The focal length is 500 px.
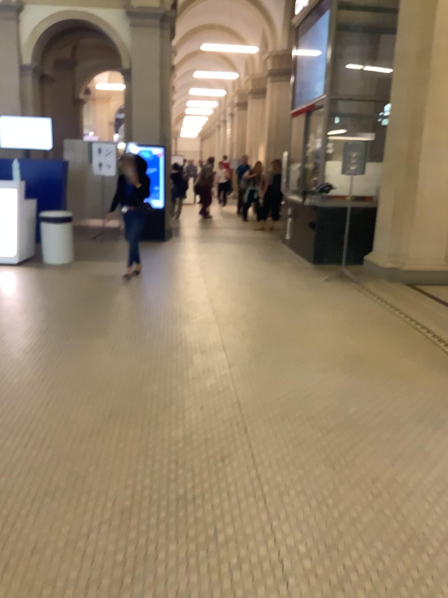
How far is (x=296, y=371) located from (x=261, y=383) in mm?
361

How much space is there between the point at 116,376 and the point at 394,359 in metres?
2.18

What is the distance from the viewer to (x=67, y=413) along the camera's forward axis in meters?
2.96

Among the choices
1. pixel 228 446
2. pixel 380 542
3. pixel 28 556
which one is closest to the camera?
pixel 28 556

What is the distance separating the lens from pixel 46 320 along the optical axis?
4559mm

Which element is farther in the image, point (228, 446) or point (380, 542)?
point (228, 446)

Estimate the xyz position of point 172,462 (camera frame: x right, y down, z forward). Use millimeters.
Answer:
(-253, 854, 2518)

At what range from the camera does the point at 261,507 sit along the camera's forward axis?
87.0 inches

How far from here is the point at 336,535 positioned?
2.06 m

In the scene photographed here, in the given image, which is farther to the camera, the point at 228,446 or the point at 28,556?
the point at 228,446

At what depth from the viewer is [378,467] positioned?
8.33 feet

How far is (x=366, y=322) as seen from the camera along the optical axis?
4.88 m

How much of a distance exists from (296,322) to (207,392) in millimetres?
1719

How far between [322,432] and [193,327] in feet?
6.30

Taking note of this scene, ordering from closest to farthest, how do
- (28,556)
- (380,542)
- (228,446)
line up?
(28,556), (380,542), (228,446)

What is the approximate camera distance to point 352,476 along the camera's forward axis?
2.45m

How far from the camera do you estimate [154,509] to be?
217 cm

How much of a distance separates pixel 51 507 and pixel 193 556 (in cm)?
68

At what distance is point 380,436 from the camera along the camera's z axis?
9.29 feet

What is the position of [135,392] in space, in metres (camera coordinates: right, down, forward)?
(-0.57, 0.65, 3.27)

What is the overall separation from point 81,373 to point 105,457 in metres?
1.10

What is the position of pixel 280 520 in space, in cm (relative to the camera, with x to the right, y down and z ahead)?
(24, 97, 212)
